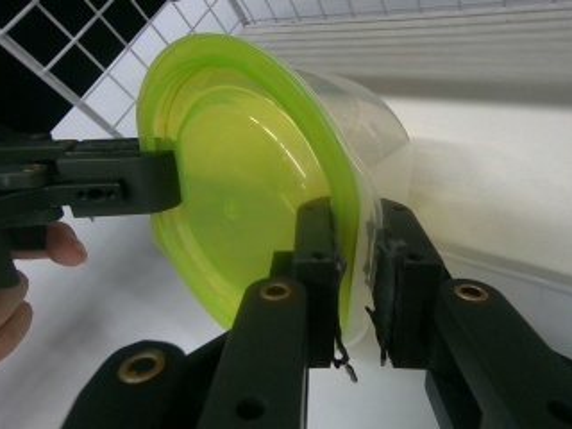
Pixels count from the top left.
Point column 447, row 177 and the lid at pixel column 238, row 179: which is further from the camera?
point column 447, row 177

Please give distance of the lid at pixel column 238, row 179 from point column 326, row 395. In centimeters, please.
9.8 centimeters

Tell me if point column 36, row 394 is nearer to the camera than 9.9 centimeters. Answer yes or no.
no

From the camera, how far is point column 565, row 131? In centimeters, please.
16.0 centimeters

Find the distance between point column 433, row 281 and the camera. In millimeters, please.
74 millimeters

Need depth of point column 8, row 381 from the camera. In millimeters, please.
256 millimeters

